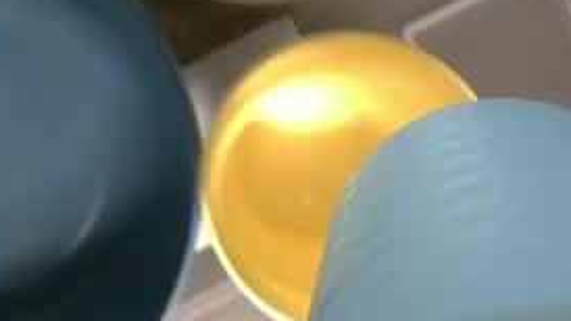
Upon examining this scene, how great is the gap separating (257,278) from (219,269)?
0.11m

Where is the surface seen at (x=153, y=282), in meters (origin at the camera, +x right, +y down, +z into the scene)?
(-0.043, 0.039, 0.220)

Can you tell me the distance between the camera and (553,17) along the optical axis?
0.30m

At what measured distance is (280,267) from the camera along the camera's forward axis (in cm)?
19.4

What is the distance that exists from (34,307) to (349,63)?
0.492 ft

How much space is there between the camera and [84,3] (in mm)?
226

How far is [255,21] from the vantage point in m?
0.29

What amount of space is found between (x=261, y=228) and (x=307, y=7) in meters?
0.12

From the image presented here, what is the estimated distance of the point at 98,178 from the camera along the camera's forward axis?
0.26 m

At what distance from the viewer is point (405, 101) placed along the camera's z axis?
0.19 m

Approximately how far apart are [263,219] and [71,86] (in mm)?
99

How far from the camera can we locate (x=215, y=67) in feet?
0.94

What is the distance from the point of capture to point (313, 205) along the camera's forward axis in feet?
0.68

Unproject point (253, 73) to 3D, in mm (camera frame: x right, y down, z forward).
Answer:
(-8, -22, 174)

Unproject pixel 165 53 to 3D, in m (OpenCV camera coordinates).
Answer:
(-0.034, -0.030, 0.190)

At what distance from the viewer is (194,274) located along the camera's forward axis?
0.29 metres

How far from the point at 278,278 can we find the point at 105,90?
10.6cm
